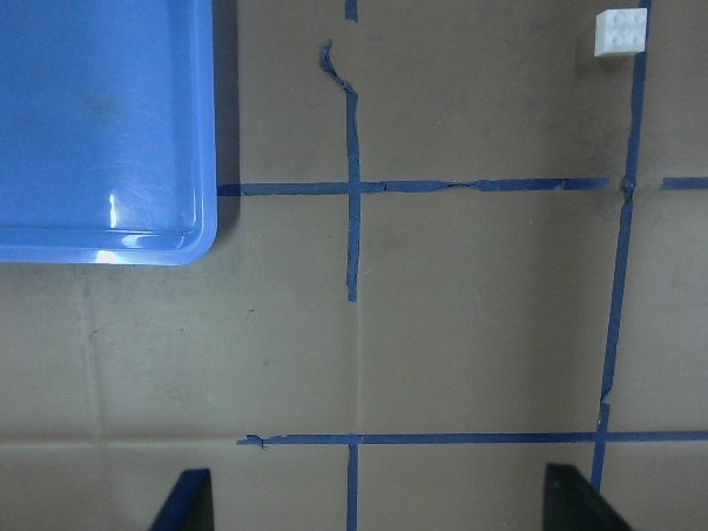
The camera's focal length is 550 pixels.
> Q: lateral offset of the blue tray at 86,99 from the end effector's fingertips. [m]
0.222 m left
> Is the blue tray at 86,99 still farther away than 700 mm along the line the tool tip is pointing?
No
